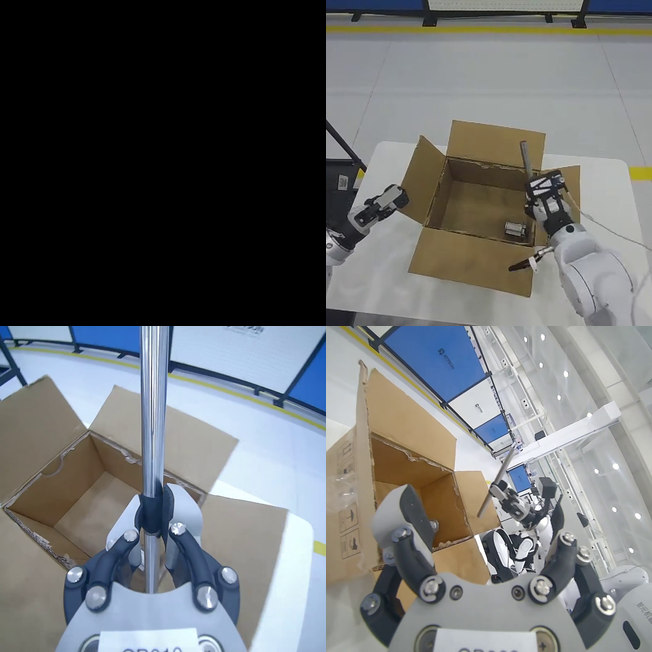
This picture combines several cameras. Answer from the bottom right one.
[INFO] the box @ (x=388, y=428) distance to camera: 0.285 metres
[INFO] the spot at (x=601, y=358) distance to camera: 5.641 metres
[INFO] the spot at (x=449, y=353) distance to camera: 2.039 metres
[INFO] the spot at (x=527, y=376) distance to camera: 8.432 metres
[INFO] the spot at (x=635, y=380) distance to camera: 5.254 metres
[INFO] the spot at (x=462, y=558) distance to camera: 0.348 metres
